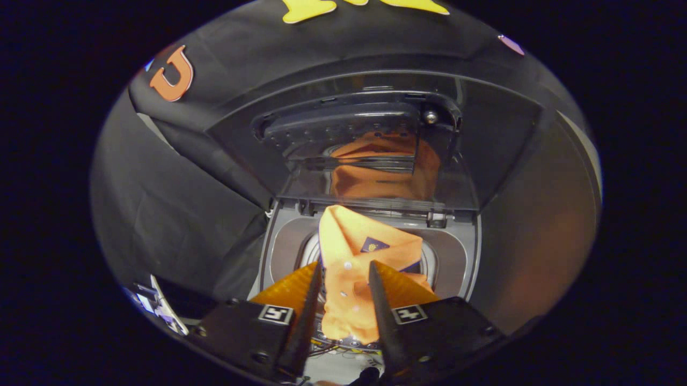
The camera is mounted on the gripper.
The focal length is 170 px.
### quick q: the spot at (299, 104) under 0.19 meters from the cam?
Yes

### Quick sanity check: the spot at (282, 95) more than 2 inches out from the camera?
Yes

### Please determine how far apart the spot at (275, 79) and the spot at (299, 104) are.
That's roughly 382 millimeters.

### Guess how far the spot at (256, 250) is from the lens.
Looks like 1233 millimeters.

